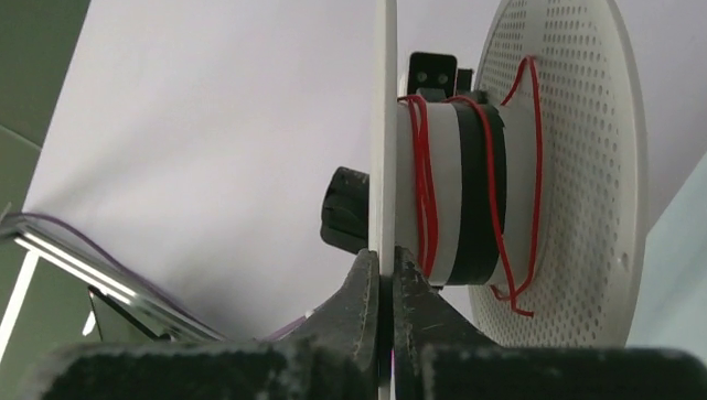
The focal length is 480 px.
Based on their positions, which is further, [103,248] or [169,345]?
[103,248]

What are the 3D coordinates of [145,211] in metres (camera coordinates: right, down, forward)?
(-0.370, 0.020, 0.875)

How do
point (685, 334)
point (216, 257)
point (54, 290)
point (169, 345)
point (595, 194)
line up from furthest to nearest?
1. point (54, 290)
2. point (216, 257)
3. point (685, 334)
4. point (595, 194)
5. point (169, 345)

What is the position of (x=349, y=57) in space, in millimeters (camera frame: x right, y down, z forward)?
(-5, -221, 739)

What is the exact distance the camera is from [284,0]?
2.433 feet

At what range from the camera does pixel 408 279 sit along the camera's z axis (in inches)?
4.38

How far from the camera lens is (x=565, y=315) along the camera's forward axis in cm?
17.4

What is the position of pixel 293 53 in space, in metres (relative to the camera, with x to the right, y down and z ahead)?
(-0.092, -0.231, 0.756)

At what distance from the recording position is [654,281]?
0.570 m

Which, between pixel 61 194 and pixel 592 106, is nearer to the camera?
pixel 592 106

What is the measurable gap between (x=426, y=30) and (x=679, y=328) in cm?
51.5

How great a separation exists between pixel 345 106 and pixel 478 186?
56.4 cm

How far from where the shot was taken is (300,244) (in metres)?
0.824

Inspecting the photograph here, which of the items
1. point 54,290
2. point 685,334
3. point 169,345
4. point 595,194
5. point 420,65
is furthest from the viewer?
point 54,290

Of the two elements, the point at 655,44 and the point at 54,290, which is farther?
the point at 54,290

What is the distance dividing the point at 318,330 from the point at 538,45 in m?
0.177

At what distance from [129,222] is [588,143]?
87.5 centimetres

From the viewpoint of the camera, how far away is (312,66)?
75.4cm

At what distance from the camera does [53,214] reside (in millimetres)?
920

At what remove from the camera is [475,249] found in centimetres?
21.6

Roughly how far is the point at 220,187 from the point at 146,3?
318 millimetres

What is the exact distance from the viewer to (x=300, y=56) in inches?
29.70

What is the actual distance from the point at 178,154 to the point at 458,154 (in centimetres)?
71.3
